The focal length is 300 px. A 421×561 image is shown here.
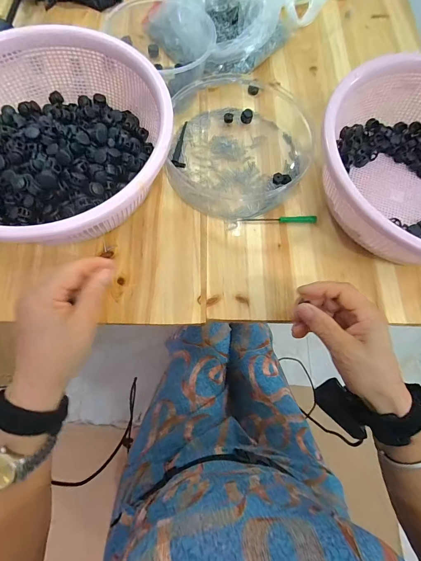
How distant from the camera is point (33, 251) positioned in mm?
382

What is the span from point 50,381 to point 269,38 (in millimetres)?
548

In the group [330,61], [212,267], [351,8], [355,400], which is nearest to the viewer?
[355,400]

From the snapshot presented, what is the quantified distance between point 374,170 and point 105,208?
1.213 feet

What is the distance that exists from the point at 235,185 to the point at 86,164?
0.19 metres

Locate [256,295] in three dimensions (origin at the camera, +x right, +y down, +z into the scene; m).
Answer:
(0.057, 0.018, 0.374)

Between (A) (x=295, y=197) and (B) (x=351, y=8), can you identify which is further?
(B) (x=351, y=8)

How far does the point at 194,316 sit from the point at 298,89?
1.342ft

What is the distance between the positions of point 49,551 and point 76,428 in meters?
0.30

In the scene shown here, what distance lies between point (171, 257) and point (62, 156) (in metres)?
0.17

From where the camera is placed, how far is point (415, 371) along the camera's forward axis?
3.931ft

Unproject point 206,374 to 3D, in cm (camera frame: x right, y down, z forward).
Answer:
(-0.7, 17.7, 57.0)

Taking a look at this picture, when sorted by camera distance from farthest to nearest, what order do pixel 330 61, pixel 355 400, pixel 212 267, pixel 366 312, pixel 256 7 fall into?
pixel 330 61, pixel 256 7, pixel 212 267, pixel 355 400, pixel 366 312

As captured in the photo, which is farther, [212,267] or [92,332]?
[212,267]

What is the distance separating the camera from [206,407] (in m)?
0.53

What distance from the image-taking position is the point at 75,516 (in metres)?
0.80

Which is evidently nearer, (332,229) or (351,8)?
(332,229)

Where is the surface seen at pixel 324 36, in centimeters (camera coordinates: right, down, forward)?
(19.5, -42.0, 52.1)

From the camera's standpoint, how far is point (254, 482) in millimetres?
347

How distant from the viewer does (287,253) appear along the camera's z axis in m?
0.40

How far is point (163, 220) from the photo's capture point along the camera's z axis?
404mm

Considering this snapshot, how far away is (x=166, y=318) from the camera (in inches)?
14.30

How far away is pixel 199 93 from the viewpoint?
1.575 feet
